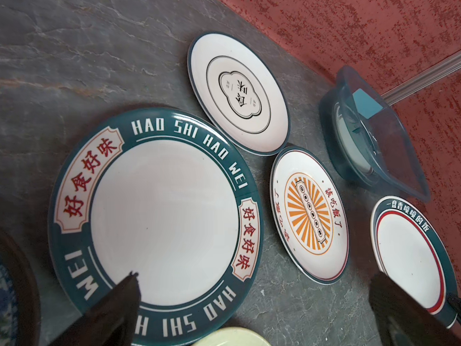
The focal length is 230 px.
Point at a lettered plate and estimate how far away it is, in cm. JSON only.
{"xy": [159, 220], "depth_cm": 19.6}
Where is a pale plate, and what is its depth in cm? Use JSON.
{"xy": [351, 148], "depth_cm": 42.6}
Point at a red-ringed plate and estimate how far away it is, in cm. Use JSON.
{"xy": [407, 252], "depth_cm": 37.5}
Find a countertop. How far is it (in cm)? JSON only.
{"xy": [33, 54], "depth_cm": 18.4}
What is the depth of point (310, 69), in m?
0.58
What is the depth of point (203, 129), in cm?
25.0
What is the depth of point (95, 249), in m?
0.16
